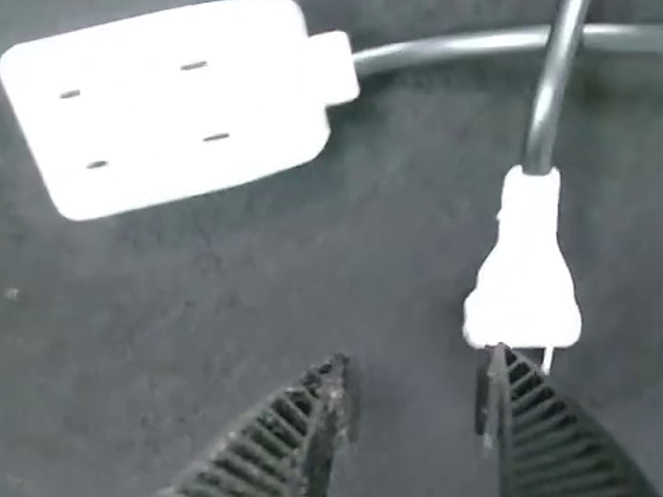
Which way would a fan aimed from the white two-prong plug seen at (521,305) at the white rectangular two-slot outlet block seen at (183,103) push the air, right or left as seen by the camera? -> left
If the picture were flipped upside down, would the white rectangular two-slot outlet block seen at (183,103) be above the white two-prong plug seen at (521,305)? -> no
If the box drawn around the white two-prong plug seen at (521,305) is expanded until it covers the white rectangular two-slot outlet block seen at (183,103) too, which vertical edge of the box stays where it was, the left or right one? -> right
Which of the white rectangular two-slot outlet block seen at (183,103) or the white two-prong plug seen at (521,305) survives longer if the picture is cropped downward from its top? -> the white two-prong plug
